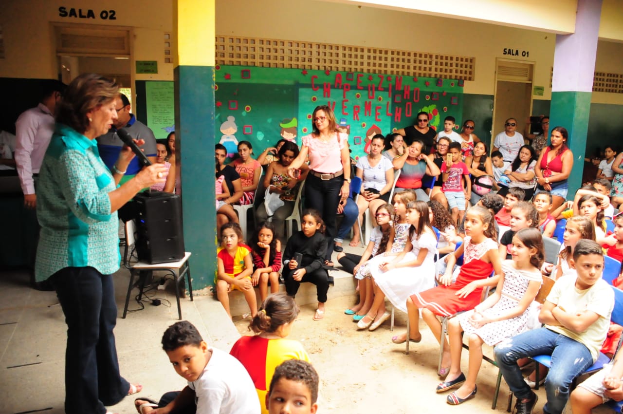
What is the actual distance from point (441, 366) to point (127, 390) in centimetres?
220

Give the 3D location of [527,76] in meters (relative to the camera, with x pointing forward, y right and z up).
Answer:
(9.03, 3.93, 2.36)

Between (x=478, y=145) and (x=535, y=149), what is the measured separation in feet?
5.64

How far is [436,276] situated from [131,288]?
8.41 ft

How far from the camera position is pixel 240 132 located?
6.84m

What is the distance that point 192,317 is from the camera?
3818mm

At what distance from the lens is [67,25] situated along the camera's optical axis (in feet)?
19.6

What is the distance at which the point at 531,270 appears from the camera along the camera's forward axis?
133 inches

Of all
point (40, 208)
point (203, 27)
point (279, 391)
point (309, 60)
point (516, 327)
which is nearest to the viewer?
point (279, 391)

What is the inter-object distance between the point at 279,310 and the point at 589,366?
1856mm

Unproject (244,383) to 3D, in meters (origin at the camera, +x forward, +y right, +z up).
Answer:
(1.99, -0.27, -0.70)

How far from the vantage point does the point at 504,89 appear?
424 inches

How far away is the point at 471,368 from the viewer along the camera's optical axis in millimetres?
3338

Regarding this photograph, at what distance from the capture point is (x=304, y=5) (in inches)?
275

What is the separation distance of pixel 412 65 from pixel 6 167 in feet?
18.9

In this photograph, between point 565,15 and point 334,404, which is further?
point 565,15

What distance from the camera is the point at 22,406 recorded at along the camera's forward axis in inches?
101

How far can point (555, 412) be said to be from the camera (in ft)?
9.34

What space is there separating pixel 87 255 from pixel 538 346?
2.56 meters

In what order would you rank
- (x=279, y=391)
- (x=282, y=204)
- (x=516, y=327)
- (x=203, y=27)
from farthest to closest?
(x=282, y=204)
(x=203, y=27)
(x=516, y=327)
(x=279, y=391)

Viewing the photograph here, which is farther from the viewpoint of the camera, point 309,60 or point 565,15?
point 309,60

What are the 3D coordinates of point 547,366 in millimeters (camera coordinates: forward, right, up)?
(3145, 1494, -1011)

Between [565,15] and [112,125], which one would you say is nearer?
[112,125]
